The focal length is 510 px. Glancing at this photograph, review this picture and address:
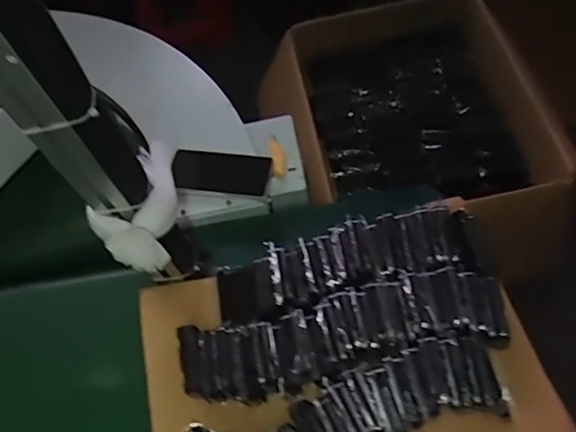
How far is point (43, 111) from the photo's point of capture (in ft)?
1.36

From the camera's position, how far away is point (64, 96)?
40.9 cm

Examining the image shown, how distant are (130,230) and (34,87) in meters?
0.19

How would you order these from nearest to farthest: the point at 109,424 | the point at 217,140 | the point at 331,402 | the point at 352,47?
the point at 331,402 → the point at 217,140 → the point at 109,424 → the point at 352,47

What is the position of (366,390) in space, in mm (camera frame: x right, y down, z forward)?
(92, 205, 602)

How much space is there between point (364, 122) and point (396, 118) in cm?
6.6

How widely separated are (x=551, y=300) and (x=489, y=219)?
13.12 inches

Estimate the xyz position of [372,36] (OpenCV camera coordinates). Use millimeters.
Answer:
(173, -366, 1045)

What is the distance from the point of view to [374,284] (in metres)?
0.66

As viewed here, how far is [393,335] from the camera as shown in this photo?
628mm

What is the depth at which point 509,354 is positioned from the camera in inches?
25.35

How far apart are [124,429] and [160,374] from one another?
370 mm

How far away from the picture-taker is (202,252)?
30.66 inches

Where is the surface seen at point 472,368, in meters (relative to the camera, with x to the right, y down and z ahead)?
(0.216, 0.179, 0.600)

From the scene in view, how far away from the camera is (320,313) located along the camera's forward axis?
64.8cm

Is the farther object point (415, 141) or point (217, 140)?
point (415, 141)

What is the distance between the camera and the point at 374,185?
0.98 meters

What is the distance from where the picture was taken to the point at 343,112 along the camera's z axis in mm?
1073

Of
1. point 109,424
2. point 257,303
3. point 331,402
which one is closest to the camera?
point 331,402

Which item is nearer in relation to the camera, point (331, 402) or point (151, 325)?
point (331, 402)

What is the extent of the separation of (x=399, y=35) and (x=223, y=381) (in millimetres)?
757

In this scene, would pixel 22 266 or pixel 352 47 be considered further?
pixel 352 47

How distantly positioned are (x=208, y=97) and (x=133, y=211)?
38.3cm
